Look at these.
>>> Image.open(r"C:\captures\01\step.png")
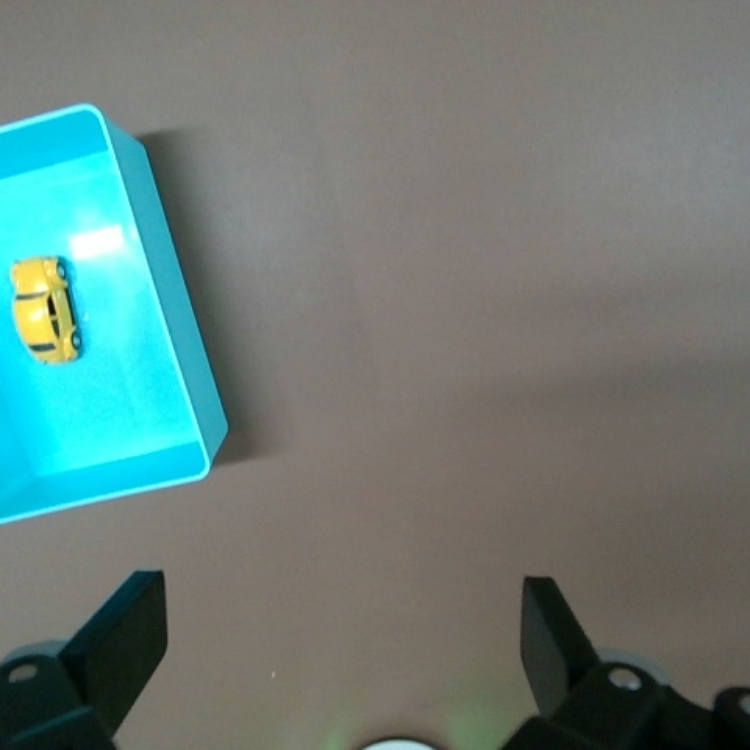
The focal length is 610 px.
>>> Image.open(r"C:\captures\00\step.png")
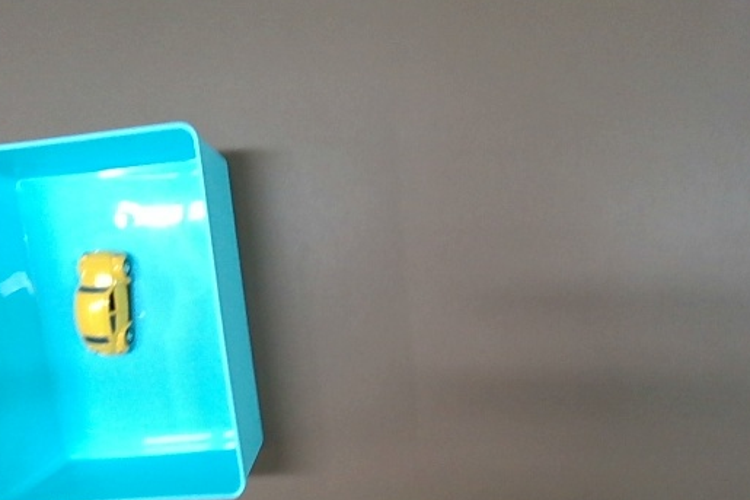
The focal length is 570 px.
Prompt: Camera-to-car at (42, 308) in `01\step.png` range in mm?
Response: approximately 572 millimeters

